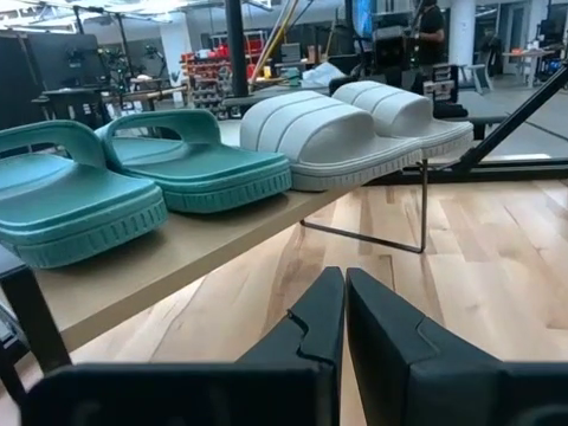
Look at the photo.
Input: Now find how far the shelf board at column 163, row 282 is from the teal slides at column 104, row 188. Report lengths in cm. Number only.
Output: 7
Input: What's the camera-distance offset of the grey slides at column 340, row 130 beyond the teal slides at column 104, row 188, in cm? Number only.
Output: 6
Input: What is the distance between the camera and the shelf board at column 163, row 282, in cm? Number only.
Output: 20
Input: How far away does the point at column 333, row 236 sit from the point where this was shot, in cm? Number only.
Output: 54
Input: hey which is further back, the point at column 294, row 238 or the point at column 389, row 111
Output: point at column 294, row 238
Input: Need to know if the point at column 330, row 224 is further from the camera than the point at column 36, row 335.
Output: yep
